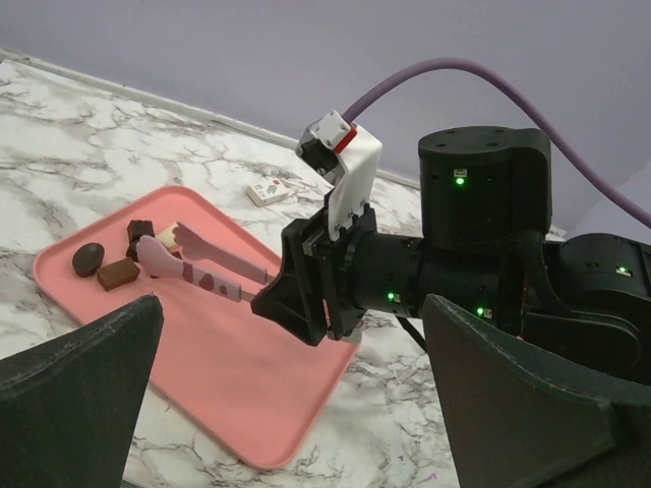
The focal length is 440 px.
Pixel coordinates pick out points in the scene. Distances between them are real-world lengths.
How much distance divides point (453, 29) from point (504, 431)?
704mm

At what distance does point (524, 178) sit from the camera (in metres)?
0.235

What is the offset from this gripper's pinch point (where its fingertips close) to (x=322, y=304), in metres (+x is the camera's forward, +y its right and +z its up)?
(0.181, 0.010, -0.025)

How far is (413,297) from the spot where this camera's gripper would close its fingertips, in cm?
15.7

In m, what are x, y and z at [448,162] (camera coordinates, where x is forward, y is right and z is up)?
(0.238, 0.066, 0.044)

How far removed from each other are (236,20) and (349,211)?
17.85 inches

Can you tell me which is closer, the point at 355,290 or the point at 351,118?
the point at 351,118

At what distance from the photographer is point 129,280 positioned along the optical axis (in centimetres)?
43.7

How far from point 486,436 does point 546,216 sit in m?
0.175

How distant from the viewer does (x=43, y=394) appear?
8.0 centimetres

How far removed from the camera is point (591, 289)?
0.235 m

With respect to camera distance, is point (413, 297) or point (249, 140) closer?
point (413, 297)

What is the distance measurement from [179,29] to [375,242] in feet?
1.645

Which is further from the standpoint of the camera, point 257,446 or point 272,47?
point 272,47

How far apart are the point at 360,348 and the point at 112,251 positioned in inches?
11.79

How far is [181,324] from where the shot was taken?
43.8 cm

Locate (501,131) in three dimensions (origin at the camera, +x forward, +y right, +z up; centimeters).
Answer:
(25.6, 10.1, 6.5)

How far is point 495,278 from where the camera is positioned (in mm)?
262

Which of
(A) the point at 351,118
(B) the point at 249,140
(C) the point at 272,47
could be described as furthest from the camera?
(B) the point at 249,140

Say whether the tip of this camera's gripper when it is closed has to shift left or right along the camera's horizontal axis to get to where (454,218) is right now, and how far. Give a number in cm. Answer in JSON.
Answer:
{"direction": "right", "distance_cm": 8.4}

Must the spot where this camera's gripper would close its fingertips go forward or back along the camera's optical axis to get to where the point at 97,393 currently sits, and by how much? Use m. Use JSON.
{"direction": "back", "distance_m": 0.047}

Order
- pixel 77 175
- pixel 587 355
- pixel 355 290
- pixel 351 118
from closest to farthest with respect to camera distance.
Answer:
1. pixel 587 355
2. pixel 351 118
3. pixel 355 290
4. pixel 77 175

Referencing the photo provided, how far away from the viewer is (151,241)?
44.5 centimetres

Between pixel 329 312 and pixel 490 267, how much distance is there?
0.383ft

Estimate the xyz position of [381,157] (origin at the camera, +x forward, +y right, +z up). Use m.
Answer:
(0.835, 0.106, 0.163)

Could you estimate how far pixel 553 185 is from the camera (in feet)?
3.130

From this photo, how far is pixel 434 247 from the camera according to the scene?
28.8 cm
